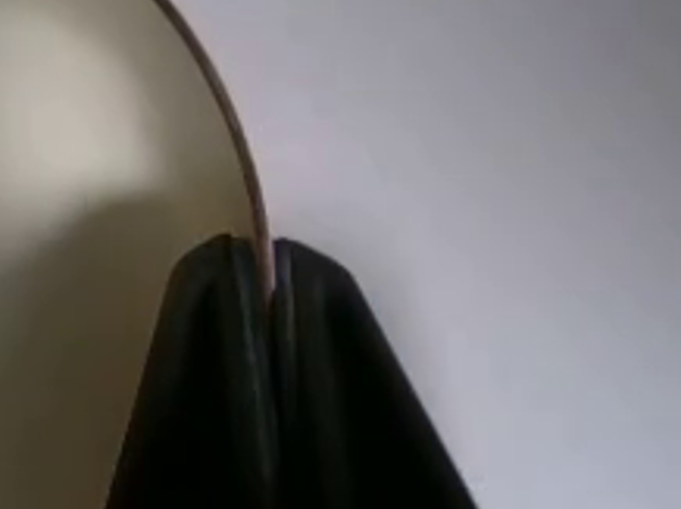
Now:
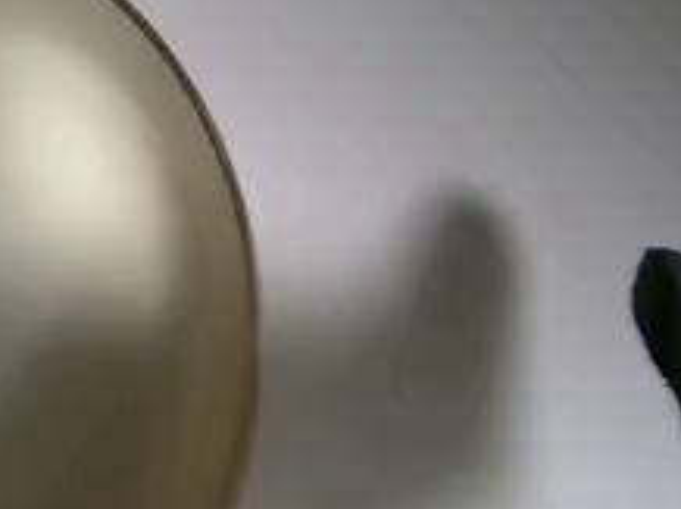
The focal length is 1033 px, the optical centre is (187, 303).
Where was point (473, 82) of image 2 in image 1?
out of view
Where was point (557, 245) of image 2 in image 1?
[574, 178]
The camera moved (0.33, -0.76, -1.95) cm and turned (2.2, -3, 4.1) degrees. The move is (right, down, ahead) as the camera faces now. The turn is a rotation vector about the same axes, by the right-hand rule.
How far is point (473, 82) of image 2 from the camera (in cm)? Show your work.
In image 1: out of view, so can't triangulate
Depth ≈ 18.0 cm
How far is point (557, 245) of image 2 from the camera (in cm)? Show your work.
In image 1: (574, 178)
Lens distortion: small
With the camera's turn undone = (574, 178) rotated by (-2.2, 3, -4.1) degrees = (626, 186)
Shift in x = 626 − 557 = 69 px
Pixels from centre = 626 − 187 = 439 px
Depth = (focal length × move right − pixels from centre × move ahead) / shift = (1033 × 0.33 − 439 × (-1.95)) / 69 = (340.89 − (-856.05)) / 69 = 1196.94 / 69 = 17.3 cm
